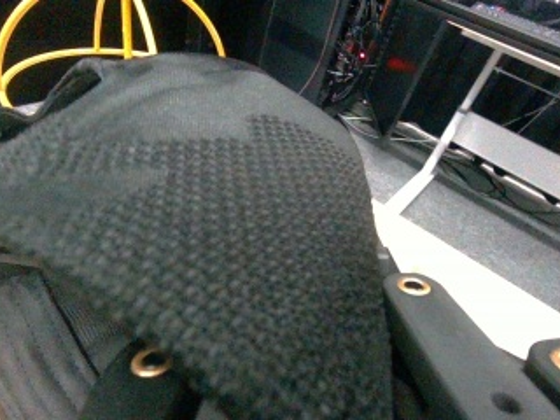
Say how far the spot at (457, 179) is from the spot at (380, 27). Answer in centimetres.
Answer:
86 cm
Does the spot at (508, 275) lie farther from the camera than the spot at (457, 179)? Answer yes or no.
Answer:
No
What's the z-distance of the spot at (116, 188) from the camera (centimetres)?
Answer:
7 cm
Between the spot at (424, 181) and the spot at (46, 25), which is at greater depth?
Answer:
The spot at (424, 181)
